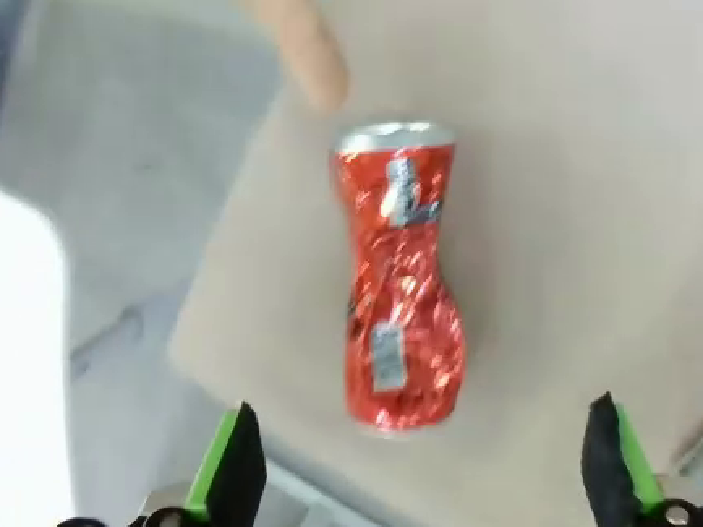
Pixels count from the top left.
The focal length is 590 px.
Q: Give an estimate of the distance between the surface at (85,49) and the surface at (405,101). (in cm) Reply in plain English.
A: Looks like 134.0 cm.
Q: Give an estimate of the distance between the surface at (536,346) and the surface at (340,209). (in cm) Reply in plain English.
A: Looks like 11.2 cm.
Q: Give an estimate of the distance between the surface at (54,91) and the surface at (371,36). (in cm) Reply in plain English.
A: Looks like 141.9 cm.
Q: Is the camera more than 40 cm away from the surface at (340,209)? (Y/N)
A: N
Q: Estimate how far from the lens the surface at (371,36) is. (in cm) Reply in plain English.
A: It's roughly 24.3 cm from the lens.
